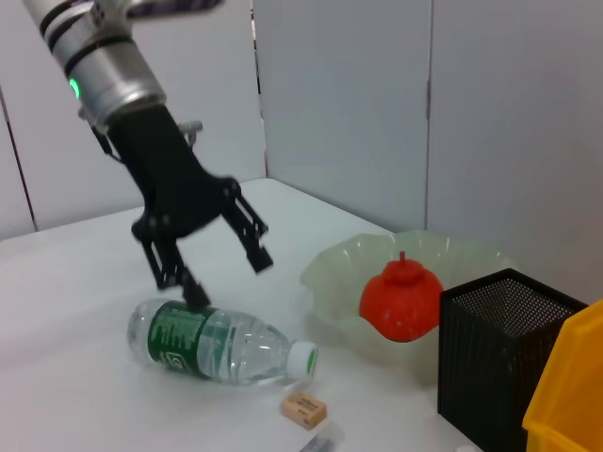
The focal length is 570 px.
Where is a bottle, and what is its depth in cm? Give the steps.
Position in the image: (221, 344)
Endpoints: (214, 382), (228, 310)
Span in pixels = sqrt((228 - 214)^2 + (382 - 310)^2) = 73 px
Actual span ≈ 6.3 cm
Depth = focal length * actual span / span in pixels = 570 * 6.3 / 73 = 49.2 cm
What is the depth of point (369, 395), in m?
0.483
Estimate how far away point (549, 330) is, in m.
0.371
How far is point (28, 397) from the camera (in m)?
0.508
